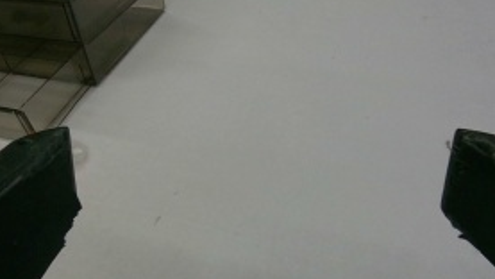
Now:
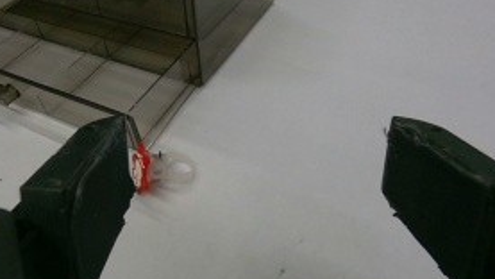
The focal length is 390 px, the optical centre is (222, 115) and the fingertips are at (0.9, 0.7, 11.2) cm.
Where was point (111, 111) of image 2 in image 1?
[4, 109]
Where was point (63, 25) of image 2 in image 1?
out of view
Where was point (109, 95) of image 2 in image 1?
[8, 101]
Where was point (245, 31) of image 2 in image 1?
[137, 36]
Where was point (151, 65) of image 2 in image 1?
[48, 73]
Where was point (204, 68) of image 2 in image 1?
[96, 70]
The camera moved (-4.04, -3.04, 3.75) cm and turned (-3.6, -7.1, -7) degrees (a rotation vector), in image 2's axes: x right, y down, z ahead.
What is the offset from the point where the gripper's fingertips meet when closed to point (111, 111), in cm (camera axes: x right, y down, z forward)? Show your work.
Match in image 1: (4, 109)
Lens distortion: small
With the camera's turn undone = (4, 109) rotated by (3.6, 7.1, 7) degrees = (66, 63)
Parallax in y = 63 − 111 = -48 px
Pixels from centre = 63 − 115 = -52 px
Depth = (focal length × move down − pixels from centre × move ahead) / parallax = (390 × (-3.04) − (-52) × 3.75) / (-48) = (-1185.6 − (-195)) / (-48) = -990.6 / (-48) = 20.6 cm
Right of the camera = (x − centre x) × depth / focal length = (111 − 222) × 20.6 / 390 = -5.9 cm
Down from the camera = (y − centre y) × depth / focal length = (111 − 115) × 20.6 / 390 = -0.2 cm
From the fingertips = (right, down, depth) − fingertips = (-5.9, -0.2, 20.6) − (0.9, 0.7, 11.2) = (-6.8, -0.9, 9.4) cm
Between the fingers? no
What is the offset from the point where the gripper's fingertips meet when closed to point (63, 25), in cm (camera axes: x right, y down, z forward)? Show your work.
Match in image 1: out of view, so can't triangulate
Depth ≈ 29.7 cm
Right of the camera = (x − centre x) × depth / focal length = (63 − 222) × 29.7 / 390 = -12.1 cm
Down from the camera = (y − centre y) × depth / focal length = (25 − 115) × 29.7 / 390 = -6.9 cm
From the fingertips = (right, down, depth) − fingertips = (-12.1, -6.9, 29.7) − (0.9, 0.7, 11.2) = (-13.0, -7.6, 18.5) cm
Between the fingers? no
